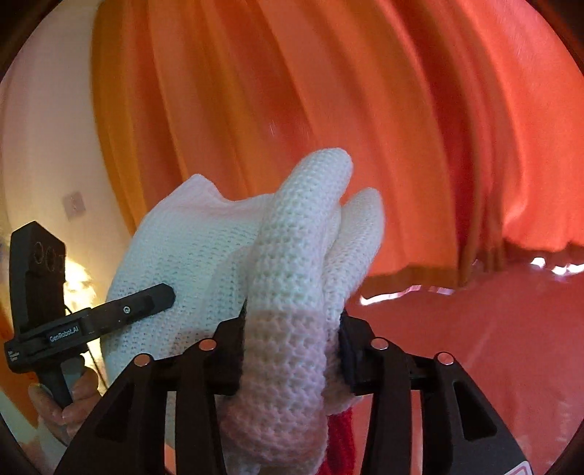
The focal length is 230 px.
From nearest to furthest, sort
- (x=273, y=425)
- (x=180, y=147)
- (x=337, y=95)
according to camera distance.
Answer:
(x=273, y=425) → (x=337, y=95) → (x=180, y=147)

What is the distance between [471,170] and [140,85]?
32.88 inches

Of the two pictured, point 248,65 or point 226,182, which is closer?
point 248,65

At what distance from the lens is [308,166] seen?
11.5 cm

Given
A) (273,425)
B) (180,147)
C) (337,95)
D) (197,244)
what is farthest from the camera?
(180,147)

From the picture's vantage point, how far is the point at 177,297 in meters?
0.135

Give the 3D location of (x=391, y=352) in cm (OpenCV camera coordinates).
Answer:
(3.7, 4.2, 7.2)

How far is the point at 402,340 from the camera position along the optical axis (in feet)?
1.233

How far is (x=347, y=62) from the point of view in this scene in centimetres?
32.8

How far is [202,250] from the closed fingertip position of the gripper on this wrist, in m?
0.074

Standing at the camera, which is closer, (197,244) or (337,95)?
(197,244)

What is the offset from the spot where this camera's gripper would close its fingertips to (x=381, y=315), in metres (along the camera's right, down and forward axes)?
(0.196, 0.125, 0.328)

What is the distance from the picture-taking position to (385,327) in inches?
16.59

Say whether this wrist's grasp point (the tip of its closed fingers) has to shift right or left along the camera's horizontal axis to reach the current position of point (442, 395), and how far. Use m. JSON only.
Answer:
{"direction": "right", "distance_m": 0.048}

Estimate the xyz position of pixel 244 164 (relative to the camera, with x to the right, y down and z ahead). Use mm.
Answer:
(-117, -187, 513)

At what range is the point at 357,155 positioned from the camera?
1.353 feet

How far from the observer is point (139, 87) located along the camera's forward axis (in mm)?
397

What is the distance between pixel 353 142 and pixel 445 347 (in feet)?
1.422

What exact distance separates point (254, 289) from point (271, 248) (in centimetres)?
1.9

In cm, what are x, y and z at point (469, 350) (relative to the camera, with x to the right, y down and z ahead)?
(31.9, 19.5, 27.8)

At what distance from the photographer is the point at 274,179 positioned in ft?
1.662

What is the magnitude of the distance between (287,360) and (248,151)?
500 mm

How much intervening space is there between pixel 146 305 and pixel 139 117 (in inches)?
22.91

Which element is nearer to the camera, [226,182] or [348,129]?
[348,129]

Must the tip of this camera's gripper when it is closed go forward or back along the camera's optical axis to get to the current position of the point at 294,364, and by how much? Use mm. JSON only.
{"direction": "back", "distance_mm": 54}

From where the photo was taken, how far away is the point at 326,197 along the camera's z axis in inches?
4.30

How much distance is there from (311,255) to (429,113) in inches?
16.35
